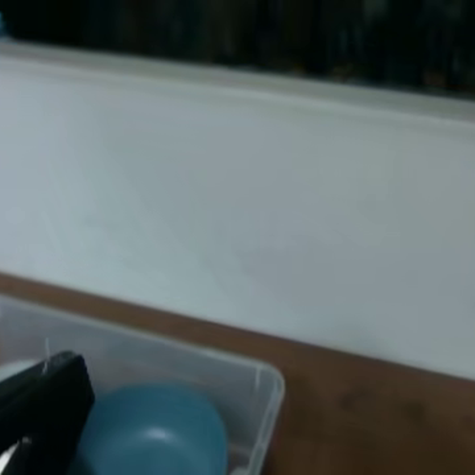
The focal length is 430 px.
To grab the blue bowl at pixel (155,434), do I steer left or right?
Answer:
That's left.
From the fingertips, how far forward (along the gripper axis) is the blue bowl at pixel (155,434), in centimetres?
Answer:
Close to 25.9 centimetres.
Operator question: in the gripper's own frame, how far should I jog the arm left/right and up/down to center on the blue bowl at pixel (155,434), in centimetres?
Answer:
It's 14.6 centimetres left and 31.8 centimetres down in the gripper's frame.
